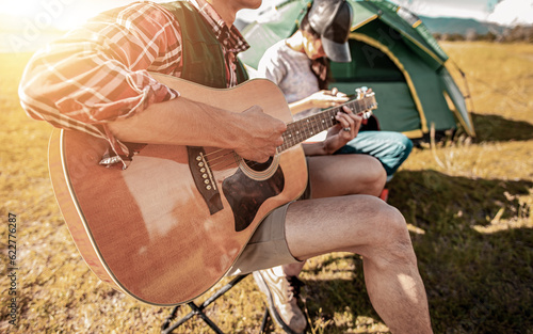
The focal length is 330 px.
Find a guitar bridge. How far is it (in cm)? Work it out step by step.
Location: (204, 178)
Edge pixels: (192, 146), (216, 211)
Size in pixels = √((216 − 192)² + (211 − 146)²) = 69 px
Real size ≈ 18.8 cm
Distance from the camera = focal length × real size / size in pixels = 330 × 18.8 / 69 = 89.9 cm
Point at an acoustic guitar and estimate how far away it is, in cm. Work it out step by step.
Location: (179, 199)
Edge pixels: (77, 243), (374, 106)
Size in pixels = √((374 − 77)² + (243 − 106)²) = 327 px
Real size ≈ 81.6 cm
Distance from the camera = focal length × real size / size in pixels = 330 × 81.6 / 327 = 82.3 cm
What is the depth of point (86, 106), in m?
0.65
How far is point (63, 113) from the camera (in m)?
0.65
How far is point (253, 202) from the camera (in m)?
0.99
